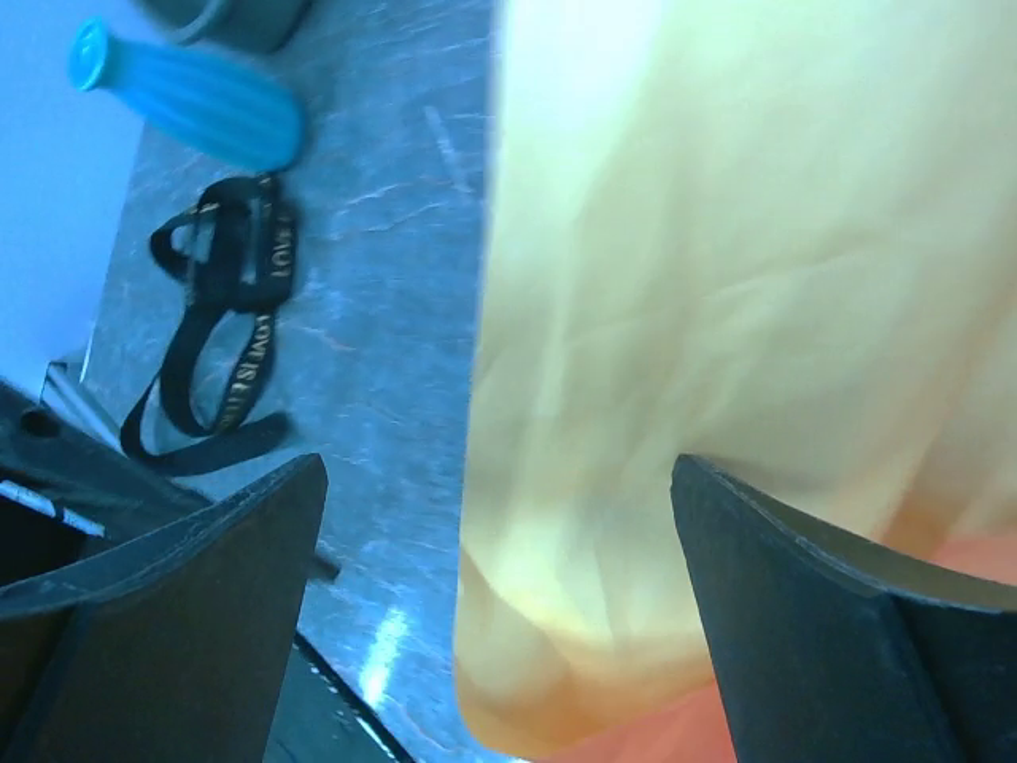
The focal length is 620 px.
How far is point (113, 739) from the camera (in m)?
0.070
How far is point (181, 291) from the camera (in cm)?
50.3
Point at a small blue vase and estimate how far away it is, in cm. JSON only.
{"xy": [202, 99], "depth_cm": 36.0}
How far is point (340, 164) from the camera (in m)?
0.398
